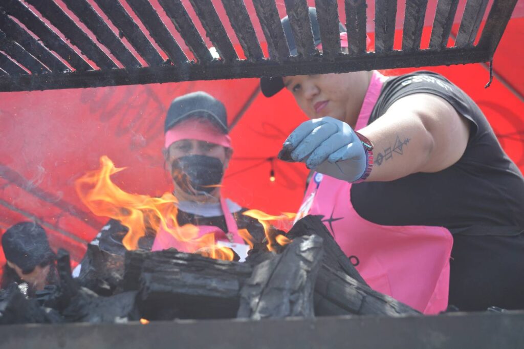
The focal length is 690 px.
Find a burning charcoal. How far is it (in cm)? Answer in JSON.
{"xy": [343, 279], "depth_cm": 123.6}
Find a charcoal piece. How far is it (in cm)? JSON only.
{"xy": [184, 284], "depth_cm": 119.4}
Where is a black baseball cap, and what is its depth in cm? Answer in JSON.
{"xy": [277, 81], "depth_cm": 193.2}
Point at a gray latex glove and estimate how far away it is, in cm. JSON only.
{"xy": [326, 149], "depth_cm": 123.6}
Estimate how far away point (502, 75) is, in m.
2.740
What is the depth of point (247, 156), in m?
3.032
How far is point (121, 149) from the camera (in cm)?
256.8
